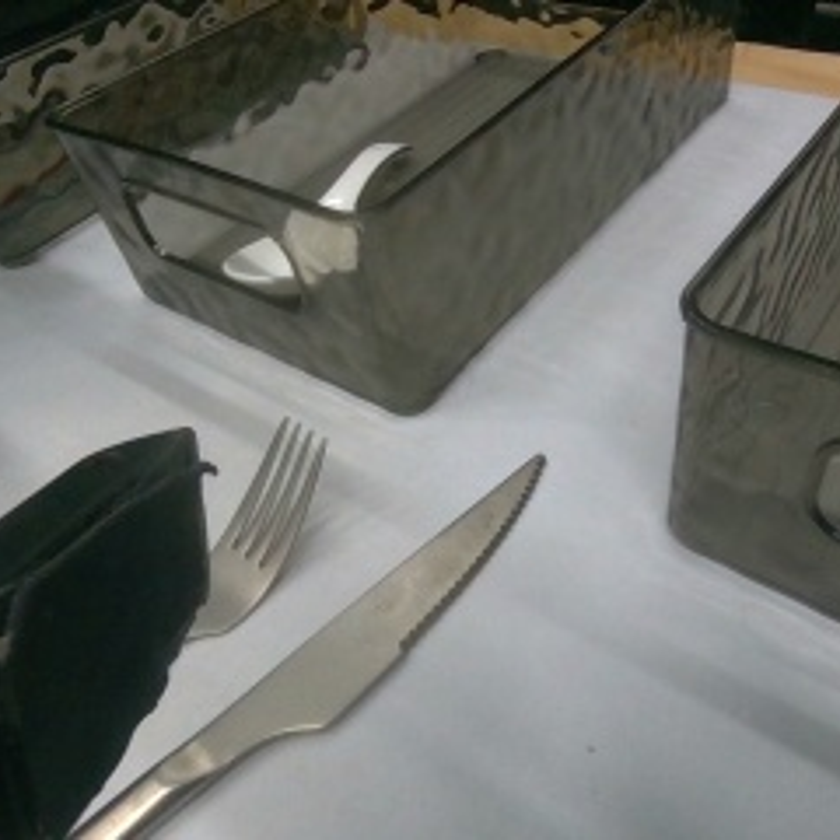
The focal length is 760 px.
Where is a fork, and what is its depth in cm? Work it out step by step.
Position in the image: (246, 558)
Endpoints: (206, 635), (314, 435)
Size in the image = √((314 - 206)² + (635 - 435)²) = 227 px
Physical size ≈ 6.1 cm
Depth = focal length · physical size / size in the image = 760 · 6.1 / 227 = 20.4 cm
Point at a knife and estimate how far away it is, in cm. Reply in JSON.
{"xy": [299, 701], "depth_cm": 18.4}
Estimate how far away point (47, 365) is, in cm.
28.8
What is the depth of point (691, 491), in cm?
18.5
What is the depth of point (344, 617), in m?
0.20
